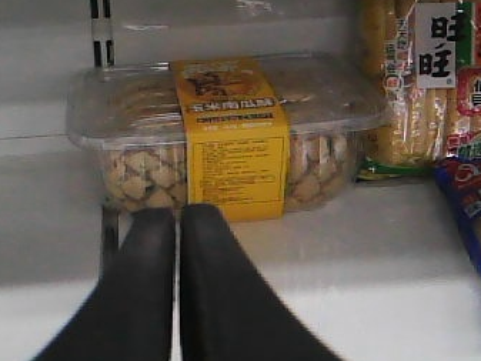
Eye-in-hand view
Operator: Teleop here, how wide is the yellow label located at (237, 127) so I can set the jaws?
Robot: 7.3 cm
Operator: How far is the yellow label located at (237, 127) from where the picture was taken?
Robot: 49.8 cm
